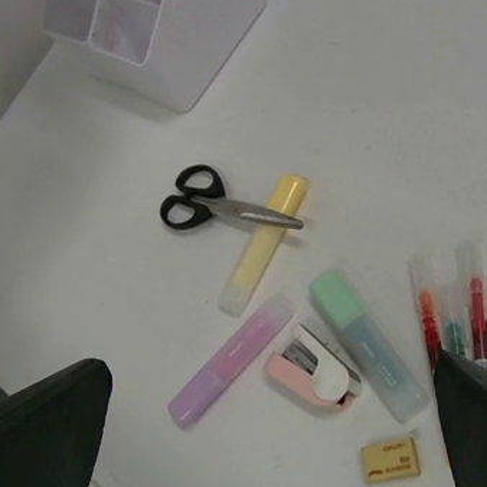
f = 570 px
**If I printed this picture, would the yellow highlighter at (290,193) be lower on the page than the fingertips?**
No

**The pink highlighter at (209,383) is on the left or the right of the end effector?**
Left

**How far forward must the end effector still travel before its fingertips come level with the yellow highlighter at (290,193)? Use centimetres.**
~26.8 centimetres

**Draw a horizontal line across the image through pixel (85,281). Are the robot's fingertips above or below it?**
Below

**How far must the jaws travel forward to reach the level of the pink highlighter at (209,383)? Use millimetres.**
~139 millimetres

